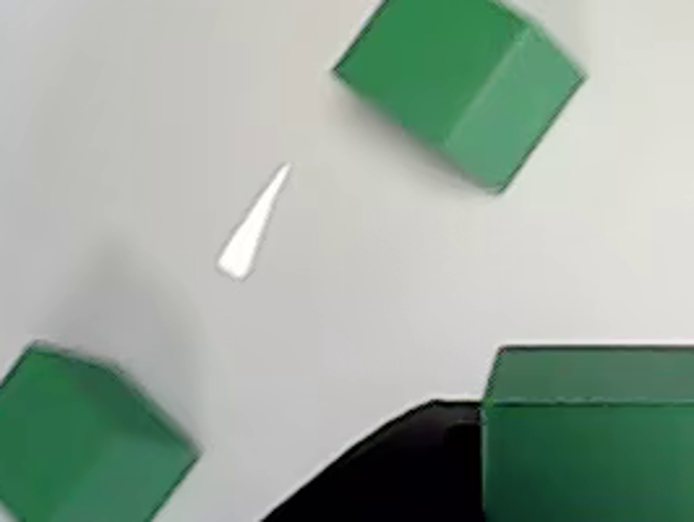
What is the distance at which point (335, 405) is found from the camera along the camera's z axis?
21.0cm

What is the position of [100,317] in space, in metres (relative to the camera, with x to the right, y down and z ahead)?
(-0.040, 0.009, 0.227)

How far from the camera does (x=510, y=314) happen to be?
201mm

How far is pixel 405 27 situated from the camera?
0.191m

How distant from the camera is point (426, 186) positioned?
21.3cm

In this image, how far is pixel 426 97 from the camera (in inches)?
7.44

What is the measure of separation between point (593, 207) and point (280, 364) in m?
0.053

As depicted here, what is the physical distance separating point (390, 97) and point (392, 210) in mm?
27

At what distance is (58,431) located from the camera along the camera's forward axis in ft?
0.638

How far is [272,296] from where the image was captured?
0.717 ft

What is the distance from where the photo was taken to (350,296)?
0.214 metres

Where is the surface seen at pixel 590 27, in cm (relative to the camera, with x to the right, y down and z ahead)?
(3.6, -3.4, 20.8)

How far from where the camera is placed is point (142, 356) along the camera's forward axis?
8.80 inches

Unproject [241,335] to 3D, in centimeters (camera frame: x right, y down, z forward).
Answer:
(-1.6, 1.1, 21.9)
